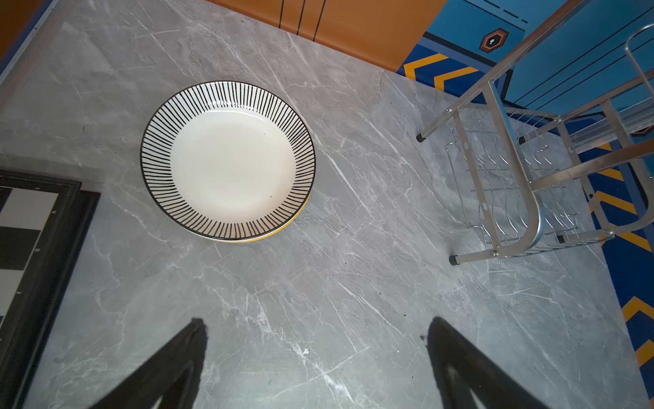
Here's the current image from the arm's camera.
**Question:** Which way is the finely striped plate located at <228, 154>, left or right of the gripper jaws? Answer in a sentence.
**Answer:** That's left.

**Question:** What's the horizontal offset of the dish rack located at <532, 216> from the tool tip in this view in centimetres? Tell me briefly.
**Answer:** Estimate: 26.4 centimetres to the right.

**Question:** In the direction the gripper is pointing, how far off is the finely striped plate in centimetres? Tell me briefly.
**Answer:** 26.2 centimetres.

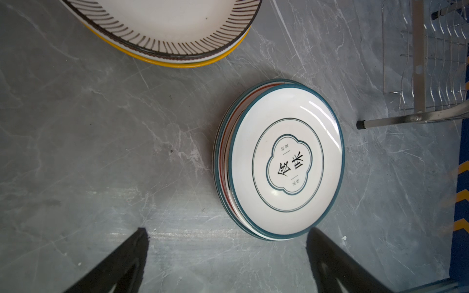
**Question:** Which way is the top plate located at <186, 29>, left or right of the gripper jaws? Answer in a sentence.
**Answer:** That's left.

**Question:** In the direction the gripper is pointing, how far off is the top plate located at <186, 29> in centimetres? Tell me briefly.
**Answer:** 14.4 centimetres.

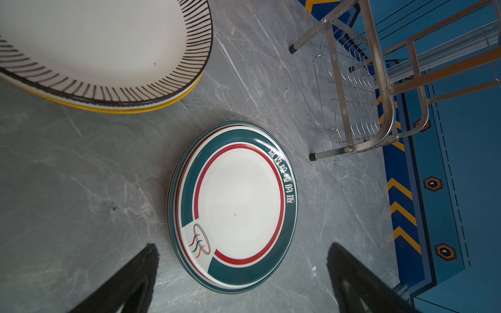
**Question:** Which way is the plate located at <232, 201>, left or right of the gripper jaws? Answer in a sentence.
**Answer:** That's left.

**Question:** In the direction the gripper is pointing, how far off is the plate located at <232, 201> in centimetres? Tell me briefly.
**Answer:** 11.1 centimetres.

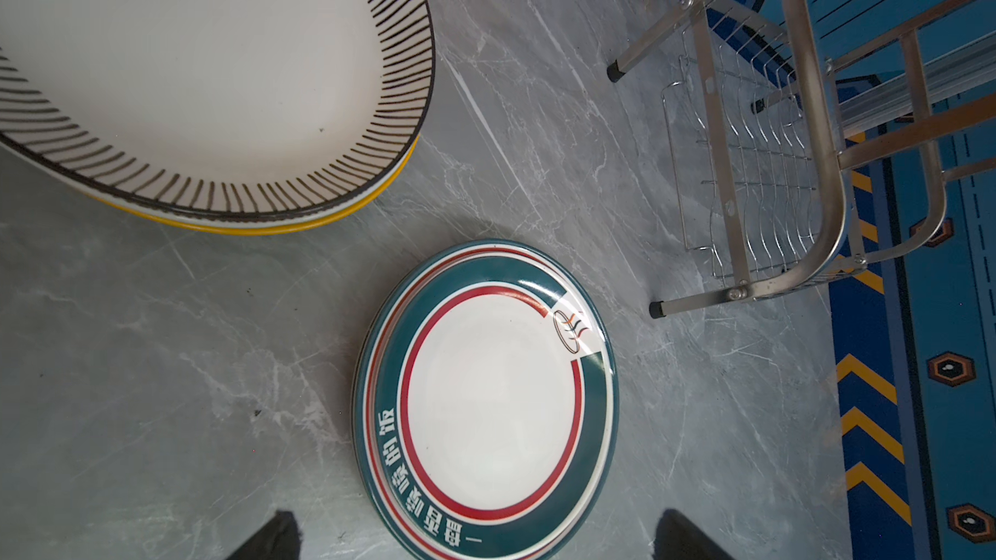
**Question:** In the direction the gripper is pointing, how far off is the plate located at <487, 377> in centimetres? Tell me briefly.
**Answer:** 14.4 centimetres.

